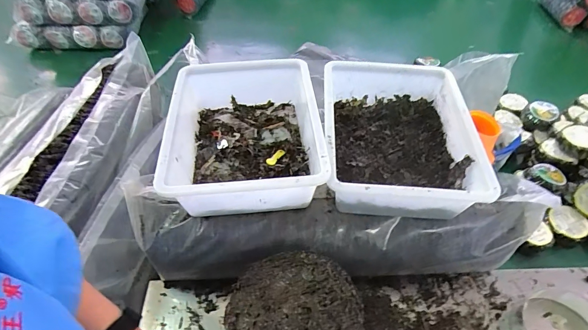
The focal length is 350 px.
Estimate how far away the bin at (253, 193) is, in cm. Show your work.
Opposite edges: (155, 166), (330, 166)
Real size: about 35.0 cm
Size in the image = 330 - 155 = 175 px
Distance = focal length * real size / size in the image = 350 * 35.0 / 175 = 70.0 cm
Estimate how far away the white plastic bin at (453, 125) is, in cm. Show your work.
Opposite edges: (327, 186), (500, 186)
Real size: about 35.1 cm
Size in the image = 500 - 327 = 173 px
Distance = focal length * real size / size in the image = 350 * 35.1 / 173 = 71.0 cm
